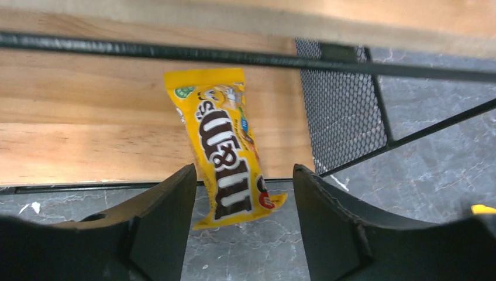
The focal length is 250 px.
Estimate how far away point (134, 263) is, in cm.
6.9
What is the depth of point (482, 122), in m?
0.298
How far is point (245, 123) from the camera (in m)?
0.185
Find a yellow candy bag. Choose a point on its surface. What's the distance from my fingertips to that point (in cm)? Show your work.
Where the fingertips would meet: pixel (244, 169), depth ≈ 15.0 cm
Yellow candy bag: pixel (203, 90), depth ≈ 18.3 cm
Forward = object depth - fingertip depth = 18.3 - 15.0 = 3.3 cm
Right of the fingertips ≈ -2.9 cm
Down from the fingertips ≈ -5.3 cm
Total distance = √(forward² + right² + down²) = √(3.3² + (-2.9)² + (-5.3)²) = 6.9 cm
